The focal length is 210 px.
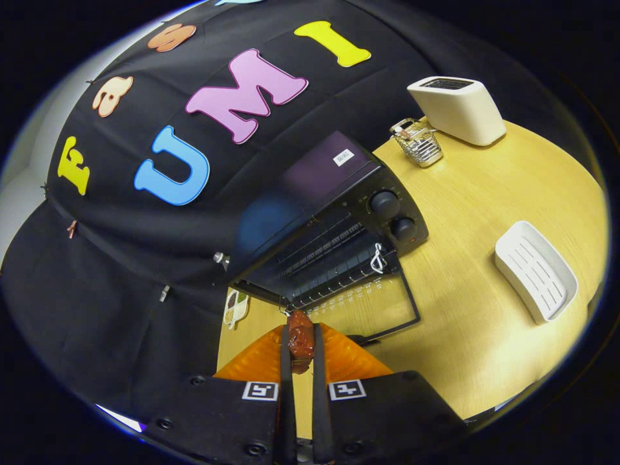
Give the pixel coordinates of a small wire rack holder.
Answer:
(418, 143)

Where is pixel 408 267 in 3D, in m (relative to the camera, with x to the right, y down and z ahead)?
(0.174, 0.068, 0.340)

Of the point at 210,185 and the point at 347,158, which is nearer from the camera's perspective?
the point at 347,158

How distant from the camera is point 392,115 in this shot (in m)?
0.631

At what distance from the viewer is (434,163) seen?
422 mm

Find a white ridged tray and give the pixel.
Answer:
(535, 270)

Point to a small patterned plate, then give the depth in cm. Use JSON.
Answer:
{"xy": [234, 309], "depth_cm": 65.0}

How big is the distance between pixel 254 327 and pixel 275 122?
767 mm

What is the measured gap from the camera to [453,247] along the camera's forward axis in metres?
0.293

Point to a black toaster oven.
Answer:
[345, 213]

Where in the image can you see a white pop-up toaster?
(458, 106)

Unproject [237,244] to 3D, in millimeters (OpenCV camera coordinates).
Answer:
(-150, 28, 419)

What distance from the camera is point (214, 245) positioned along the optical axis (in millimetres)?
881

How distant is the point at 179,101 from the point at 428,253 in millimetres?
918

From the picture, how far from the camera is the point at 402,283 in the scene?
33.0cm

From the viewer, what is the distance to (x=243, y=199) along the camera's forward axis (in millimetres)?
810

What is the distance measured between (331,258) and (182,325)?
3.040 ft

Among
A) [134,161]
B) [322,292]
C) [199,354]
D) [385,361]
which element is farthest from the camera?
[199,354]

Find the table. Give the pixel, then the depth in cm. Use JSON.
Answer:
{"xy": [480, 213], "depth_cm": 28.0}

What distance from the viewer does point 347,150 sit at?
30.5cm

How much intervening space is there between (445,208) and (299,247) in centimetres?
33.5

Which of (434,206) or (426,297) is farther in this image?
(434,206)

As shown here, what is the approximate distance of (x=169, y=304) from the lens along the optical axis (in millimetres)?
856
